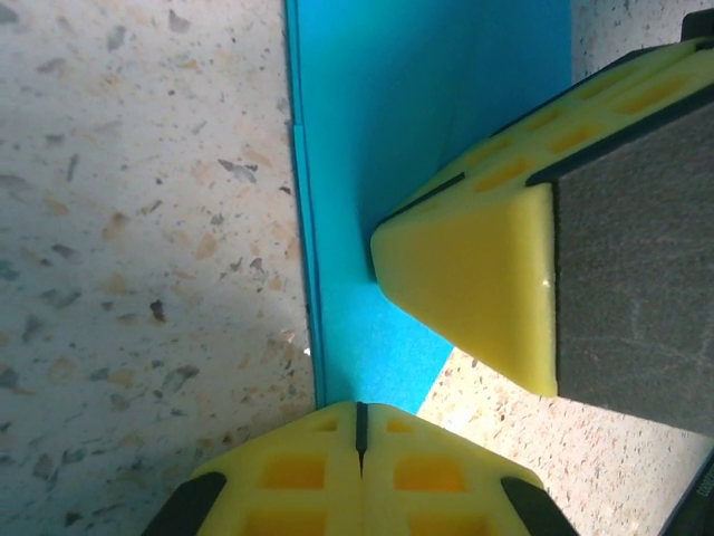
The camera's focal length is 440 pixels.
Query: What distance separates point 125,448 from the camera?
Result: From the lens, point 125,448 is about 6.7 centimeters away.
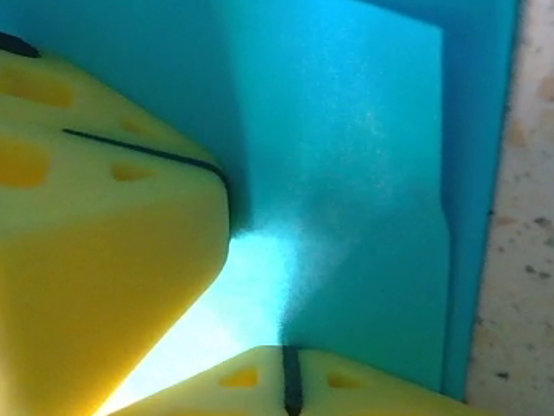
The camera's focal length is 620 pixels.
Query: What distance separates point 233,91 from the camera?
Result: From the lens, point 233,91 is about 7.6 centimeters away.
